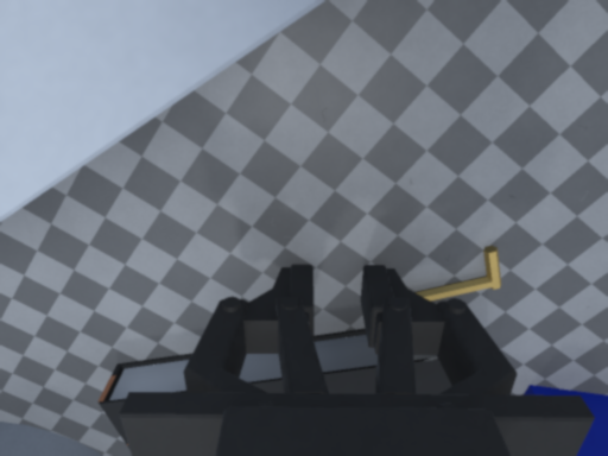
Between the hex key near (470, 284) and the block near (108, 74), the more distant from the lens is the hex key.
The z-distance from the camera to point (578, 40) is 0.100 m.
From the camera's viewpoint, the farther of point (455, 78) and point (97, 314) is point (97, 314).
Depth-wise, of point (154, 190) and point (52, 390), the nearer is point (154, 190).
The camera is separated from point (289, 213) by 0.125 m.
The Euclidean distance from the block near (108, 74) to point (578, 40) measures 0.102 m.
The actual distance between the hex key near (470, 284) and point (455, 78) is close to 0.061 m.
